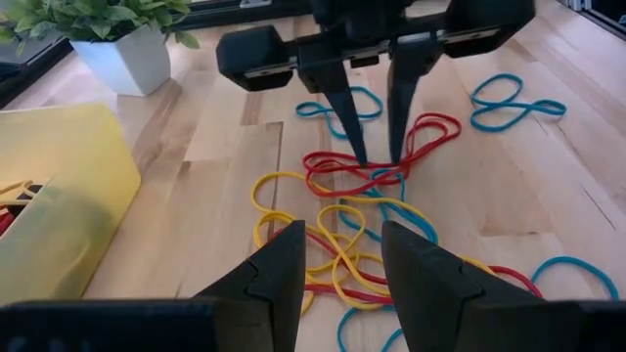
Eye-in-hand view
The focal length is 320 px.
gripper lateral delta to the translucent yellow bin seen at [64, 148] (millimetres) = left 215
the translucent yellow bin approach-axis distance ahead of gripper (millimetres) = 150
